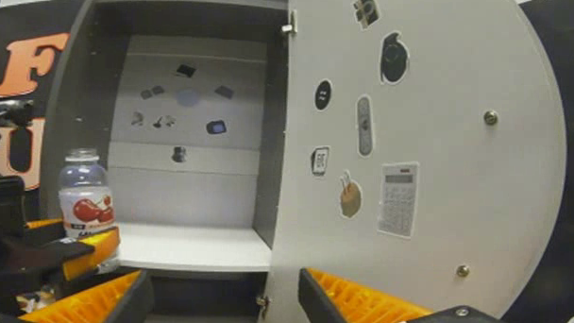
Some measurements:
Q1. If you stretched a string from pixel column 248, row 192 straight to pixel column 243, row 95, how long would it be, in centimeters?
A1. 29.0 cm

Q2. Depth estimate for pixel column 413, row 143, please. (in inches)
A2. Close to 7.9 in.

